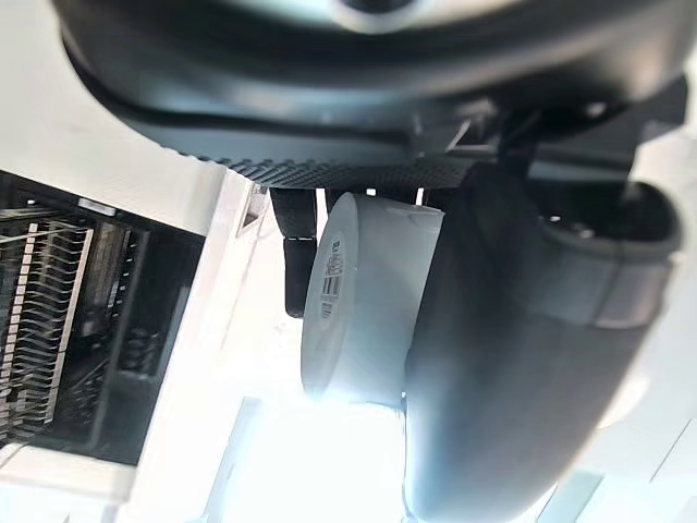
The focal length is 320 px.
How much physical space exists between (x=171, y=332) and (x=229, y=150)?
0.780 meters

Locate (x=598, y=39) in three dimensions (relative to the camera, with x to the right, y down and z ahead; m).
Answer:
(0.028, -0.028, 0.038)

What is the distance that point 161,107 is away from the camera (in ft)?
0.163

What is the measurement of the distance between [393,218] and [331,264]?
0.024 metres

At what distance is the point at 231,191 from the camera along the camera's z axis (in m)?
0.624

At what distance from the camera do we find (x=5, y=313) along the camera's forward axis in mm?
643

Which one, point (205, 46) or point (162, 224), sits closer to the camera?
point (205, 46)

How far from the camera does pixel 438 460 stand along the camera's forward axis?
0.209 ft

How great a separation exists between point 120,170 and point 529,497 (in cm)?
78.6

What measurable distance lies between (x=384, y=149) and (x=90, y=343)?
35.31 inches

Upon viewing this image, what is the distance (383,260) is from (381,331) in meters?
0.018

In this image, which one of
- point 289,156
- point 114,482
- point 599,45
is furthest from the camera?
point 114,482

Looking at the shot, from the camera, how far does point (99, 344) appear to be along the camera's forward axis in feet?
2.319

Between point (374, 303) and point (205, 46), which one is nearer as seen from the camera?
point (205, 46)

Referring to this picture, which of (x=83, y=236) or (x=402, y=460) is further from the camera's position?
(x=83, y=236)

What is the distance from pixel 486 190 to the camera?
51 millimetres

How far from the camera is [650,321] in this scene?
0.146ft

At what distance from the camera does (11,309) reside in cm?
64.6

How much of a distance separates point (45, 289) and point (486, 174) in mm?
907

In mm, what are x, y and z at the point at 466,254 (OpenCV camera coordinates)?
(17, -4, 54)

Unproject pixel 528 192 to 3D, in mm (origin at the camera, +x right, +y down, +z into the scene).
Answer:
(23, -12, 46)

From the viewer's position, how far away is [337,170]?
0.289ft

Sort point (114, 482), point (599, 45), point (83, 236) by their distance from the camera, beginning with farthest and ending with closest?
point (114, 482)
point (83, 236)
point (599, 45)
